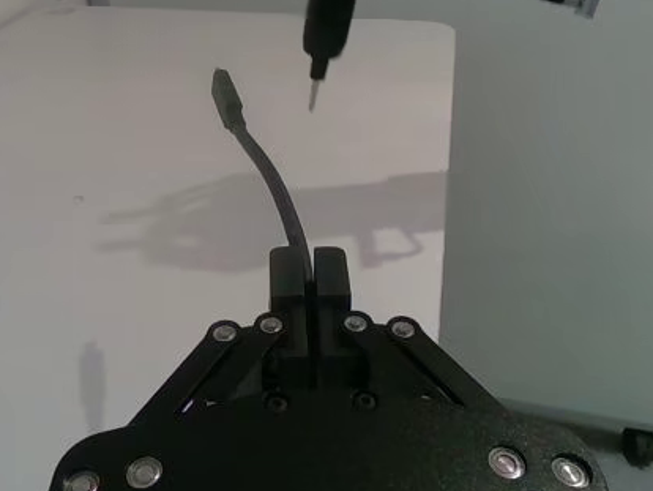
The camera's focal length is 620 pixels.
Query: What's the camera's distance to pixel (314, 469)? [metres] A rough figure will do. Reply in plain English.
Result: From the lens, pixel (314, 469) is about 0.11 m away.
Query: How far back from the lens is pixel (398, 471)? [metres] A rough figure will do. Reply in plain English.
Result: Measured from the camera, pixel (398, 471) is 0.11 m away.
Query: dist pixel (376, 439) to pixel (216, 483)? [metres] A rough figure will do. Reply in plain English.
Result: From pixel (376, 439) to pixel (216, 483) it is 0.03 m.
Query: distance from camera to pixel (216, 483)? [metres] A rough figure will do. Reply in plain English.
Result: Pixel (216, 483) sits 0.10 m from the camera.
Query: Estimate the camera's range to pixel (376, 439). [metres] A rough figure will do. Reply in plain English.
Result: The estimated depth of pixel (376, 439) from the camera is 0.11 m.
Query: How far off is pixel (254, 446) from whoever took this picture? [metres] A rough figure will do. Reply in plain English.
Result: From where the picture was taken, pixel (254, 446) is about 0.11 m away.
Query: Determine the distance from pixel (254, 446) to pixel (314, 469). [metres] A rough figure will do. Reply in plain English.
Result: As the crow flies, pixel (254, 446) to pixel (314, 469) is 0.01 m.
